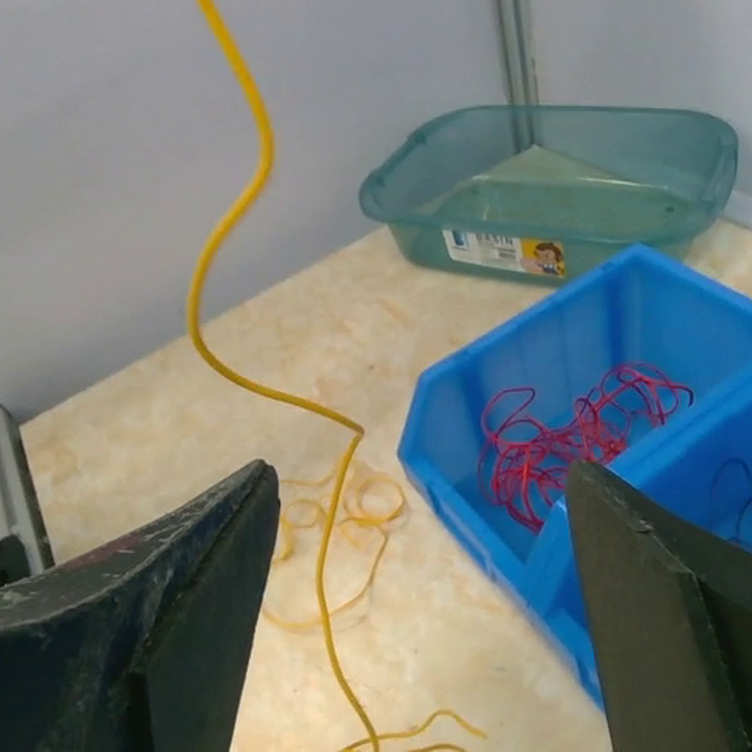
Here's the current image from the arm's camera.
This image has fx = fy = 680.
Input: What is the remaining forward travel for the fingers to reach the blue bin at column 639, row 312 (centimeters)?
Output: Roughly 30.3 cm.
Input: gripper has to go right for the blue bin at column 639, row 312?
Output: Yes.
